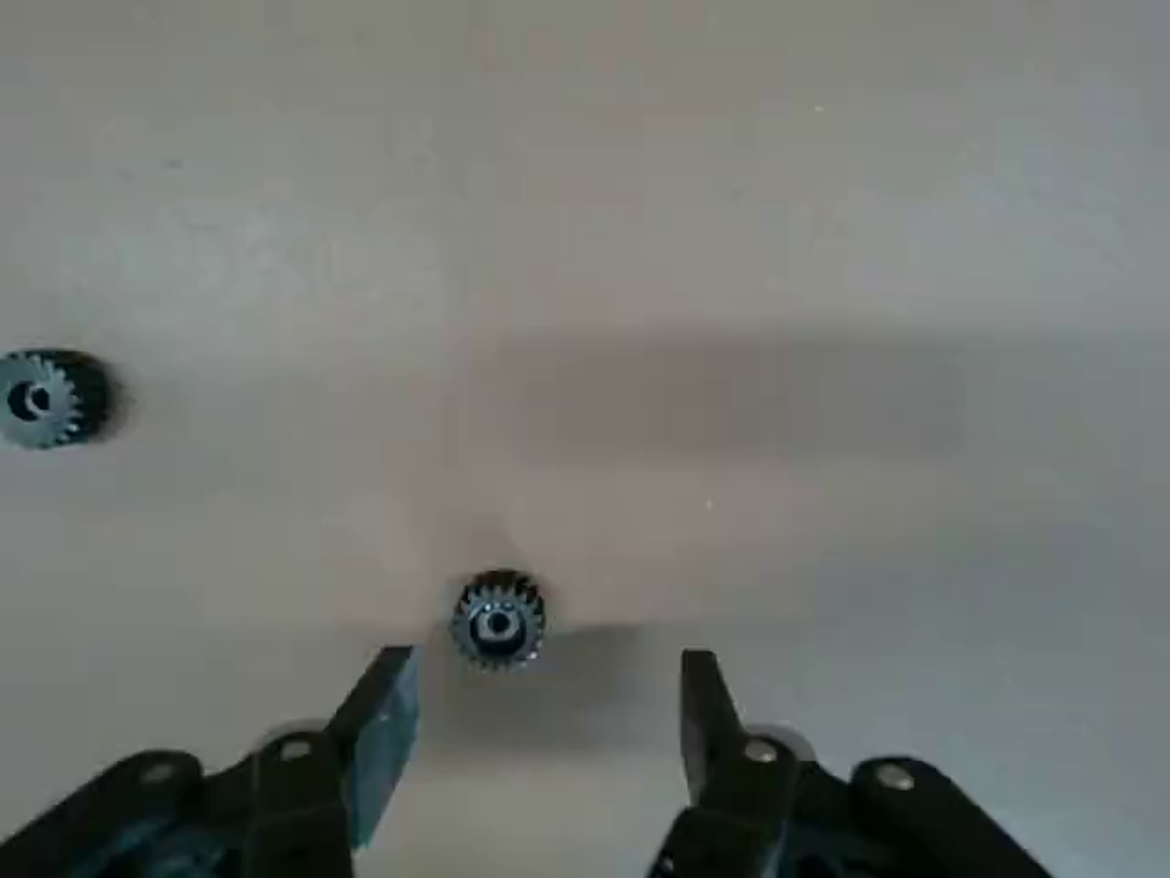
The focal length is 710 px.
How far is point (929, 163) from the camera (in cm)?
15.9
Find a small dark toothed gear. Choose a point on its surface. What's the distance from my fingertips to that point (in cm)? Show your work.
Where the fingertips would meet: at (550, 679), depth ≈ 15.6 cm
Small dark toothed gear: at (498, 622), depth ≈ 16.7 cm
Ahead = object depth - fingertip depth = 16.7 - 15.6 = 1.1 cm
Right of the fingertips ≈ -1.3 cm
Down from the fingertips ≈ -1.0 cm
Total distance = √(ahead² + right² + down²) = √(1.1² + (-1.3)² + (-1.0)²) = 2.0 cm
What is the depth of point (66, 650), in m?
0.172
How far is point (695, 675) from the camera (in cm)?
13.2
